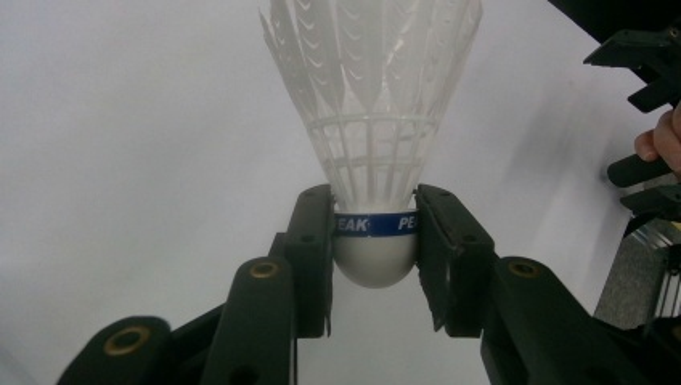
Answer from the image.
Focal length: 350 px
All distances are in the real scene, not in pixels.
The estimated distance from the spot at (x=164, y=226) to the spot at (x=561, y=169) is 31.9 centimeters.
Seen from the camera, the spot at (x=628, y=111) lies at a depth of 35.6 centimeters.
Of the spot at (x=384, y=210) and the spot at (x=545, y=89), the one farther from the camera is the spot at (x=545, y=89).
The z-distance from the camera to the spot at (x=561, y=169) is 30.7 centimeters.
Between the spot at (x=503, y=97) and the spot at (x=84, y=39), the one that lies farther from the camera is the spot at (x=503, y=97).
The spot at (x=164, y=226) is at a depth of 20.5 centimeters.
